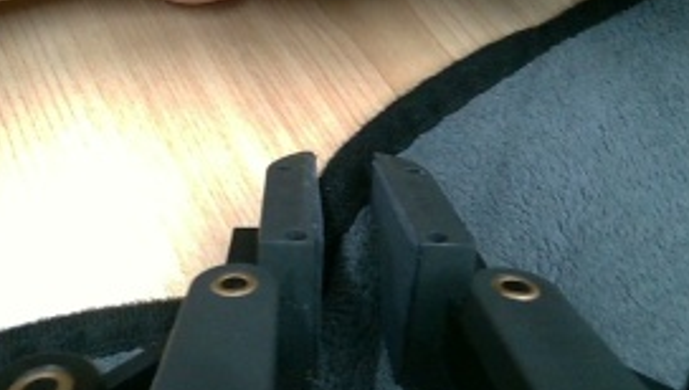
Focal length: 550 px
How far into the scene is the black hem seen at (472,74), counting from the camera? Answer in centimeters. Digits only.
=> 14.1
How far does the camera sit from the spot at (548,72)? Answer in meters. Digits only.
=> 0.136
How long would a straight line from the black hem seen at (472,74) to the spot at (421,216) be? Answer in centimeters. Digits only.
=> 7.2
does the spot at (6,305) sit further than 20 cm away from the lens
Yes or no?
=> No.
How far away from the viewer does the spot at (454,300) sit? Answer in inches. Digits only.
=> 3.0
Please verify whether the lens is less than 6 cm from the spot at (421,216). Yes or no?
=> No.
